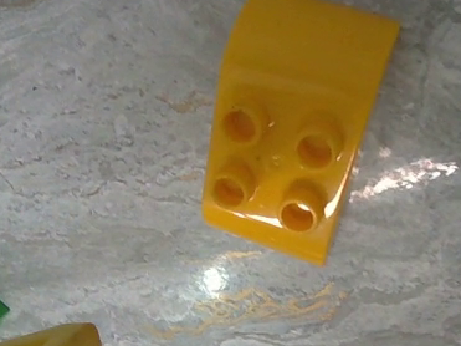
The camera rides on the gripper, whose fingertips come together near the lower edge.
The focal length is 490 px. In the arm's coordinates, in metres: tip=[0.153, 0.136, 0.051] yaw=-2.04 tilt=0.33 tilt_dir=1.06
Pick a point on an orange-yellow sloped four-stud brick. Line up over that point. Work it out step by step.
Orange-yellow sloped four-stud brick: pixel (298, 140)
Going straight down, the gripper lands at: (353, 233)
Gap right in the picture ≈ -0.007 m
Gap up in the picture ≈ 0.034 m
Picture right, in the arm's axes = (cos(yaw), sin(yaw)) = (cos(-2.04), sin(-2.04)) = (-0.452, -0.892)
Picture up, in the arm's axes = (-sin(yaw), cos(yaw)) = (0.892, -0.452)
Move = gap right × picture right + gap up × picture up = -0.007 × (-0.452, -0.892) + 0.034 × (0.892, -0.452) = (0.033, -0.009) m
Goal = tip + move = (0.153, 0.136) + (0.033, -0.009) = (0.186, 0.127) m
Length of the move = √(0.033² + (-0.009)²) = 0.034 m
Lined up before moving (within 0.02 m)? 0.034 ≥ 0.02, so no
